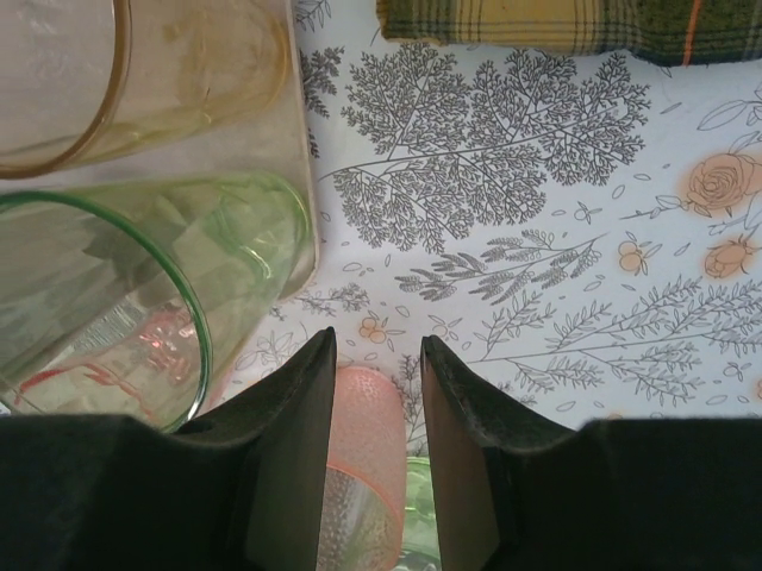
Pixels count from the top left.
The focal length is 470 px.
(1) Would the plaid shirt at pixel column 668, row 32 remain out ahead of the end effector after it moves 0.047 metres forward?
Options: No | Yes
Solution: Yes
(2) Is the plaid shirt at pixel column 668, row 32 left or right of the robot hand?
Options: left | right
Solution: right
